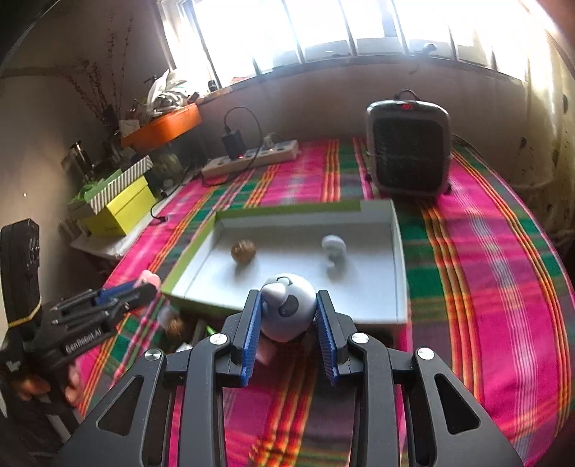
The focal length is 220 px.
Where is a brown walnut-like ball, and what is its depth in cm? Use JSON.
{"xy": [244, 248], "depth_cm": 25.1}
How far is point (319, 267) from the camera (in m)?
0.231
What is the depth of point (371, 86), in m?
0.422
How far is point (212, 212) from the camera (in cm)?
39.1
